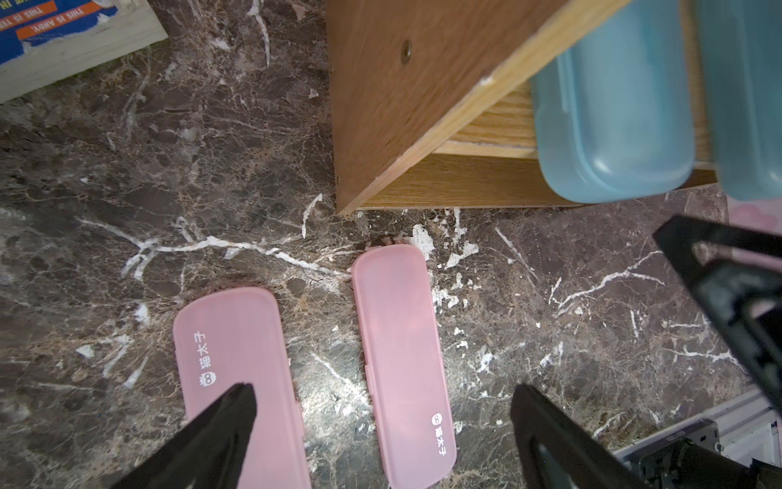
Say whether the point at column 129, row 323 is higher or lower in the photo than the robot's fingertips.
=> higher
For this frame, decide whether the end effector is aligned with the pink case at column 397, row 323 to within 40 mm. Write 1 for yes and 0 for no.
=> 0
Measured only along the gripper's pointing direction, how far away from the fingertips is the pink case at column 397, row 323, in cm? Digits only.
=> 14.0
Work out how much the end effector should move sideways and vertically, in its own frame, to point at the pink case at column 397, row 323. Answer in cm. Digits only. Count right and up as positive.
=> (1.5, -9.4)
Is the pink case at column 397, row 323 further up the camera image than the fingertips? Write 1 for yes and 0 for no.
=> 1
